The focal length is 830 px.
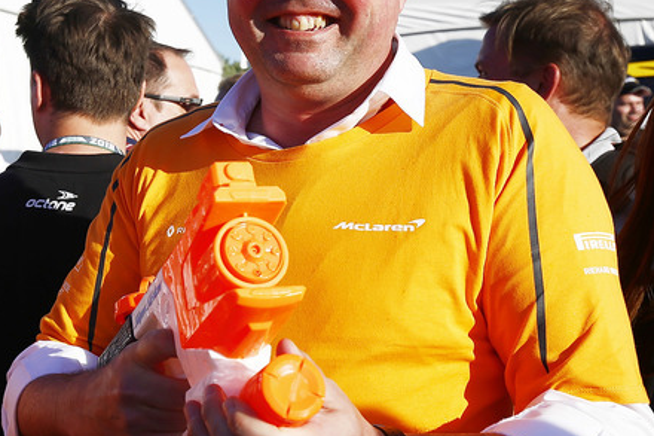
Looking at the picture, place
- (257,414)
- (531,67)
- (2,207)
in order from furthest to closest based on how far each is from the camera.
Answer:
(531,67), (2,207), (257,414)

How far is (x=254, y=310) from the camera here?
3.50 ft

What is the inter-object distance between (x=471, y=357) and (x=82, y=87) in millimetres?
1818

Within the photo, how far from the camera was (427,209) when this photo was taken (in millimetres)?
1487

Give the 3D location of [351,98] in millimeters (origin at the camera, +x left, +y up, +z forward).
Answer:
(-50, 247, 1727)

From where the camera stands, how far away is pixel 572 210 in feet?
4.75

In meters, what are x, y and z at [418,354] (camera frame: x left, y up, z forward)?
(-0.15, -0.23, 1.45)

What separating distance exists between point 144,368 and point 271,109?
0.67 meters

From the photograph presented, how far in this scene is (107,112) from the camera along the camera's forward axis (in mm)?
2850

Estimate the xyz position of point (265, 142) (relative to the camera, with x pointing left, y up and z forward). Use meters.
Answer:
(0.13, 0.16, 1.71)

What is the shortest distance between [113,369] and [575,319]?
2.47 feet

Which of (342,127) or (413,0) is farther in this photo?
(413,0)

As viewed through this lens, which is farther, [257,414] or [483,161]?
[483,161]

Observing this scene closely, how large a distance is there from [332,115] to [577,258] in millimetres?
572

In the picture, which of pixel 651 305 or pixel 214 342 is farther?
pixel 651 305

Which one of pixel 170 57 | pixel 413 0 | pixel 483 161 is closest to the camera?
pixel 483 161

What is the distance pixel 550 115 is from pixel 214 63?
55.3ft

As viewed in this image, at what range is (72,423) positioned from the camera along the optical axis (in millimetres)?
1489

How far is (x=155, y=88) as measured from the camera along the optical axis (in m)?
3.98

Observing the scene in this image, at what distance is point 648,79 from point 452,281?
24.1 ft

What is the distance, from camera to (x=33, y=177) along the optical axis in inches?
106

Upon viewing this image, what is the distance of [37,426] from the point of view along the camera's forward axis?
1.58 metres

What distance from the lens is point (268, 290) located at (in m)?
1.08
